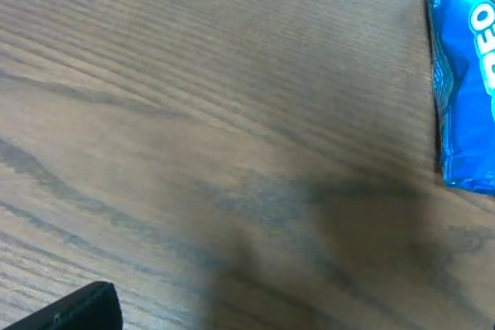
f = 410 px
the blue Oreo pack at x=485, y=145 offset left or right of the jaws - right: 9.0 cm
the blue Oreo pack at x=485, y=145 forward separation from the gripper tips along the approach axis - 11.5 cm
